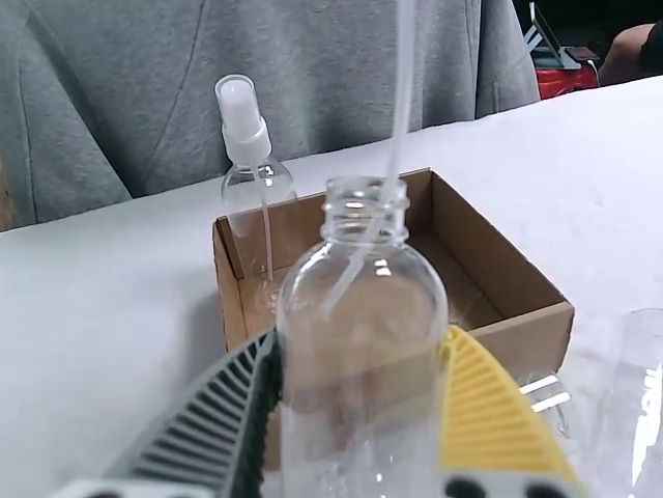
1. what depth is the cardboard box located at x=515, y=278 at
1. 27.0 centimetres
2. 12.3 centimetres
1.
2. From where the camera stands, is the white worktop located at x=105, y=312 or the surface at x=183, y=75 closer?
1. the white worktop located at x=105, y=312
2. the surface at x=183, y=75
1.
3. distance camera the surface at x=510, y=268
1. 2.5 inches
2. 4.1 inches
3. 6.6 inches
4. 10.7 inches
4.
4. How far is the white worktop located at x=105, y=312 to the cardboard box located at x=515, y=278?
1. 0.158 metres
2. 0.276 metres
2.
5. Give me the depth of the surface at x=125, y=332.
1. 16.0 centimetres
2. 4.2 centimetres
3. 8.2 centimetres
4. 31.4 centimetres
4.
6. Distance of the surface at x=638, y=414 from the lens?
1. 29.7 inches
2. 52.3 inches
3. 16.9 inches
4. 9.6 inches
4.
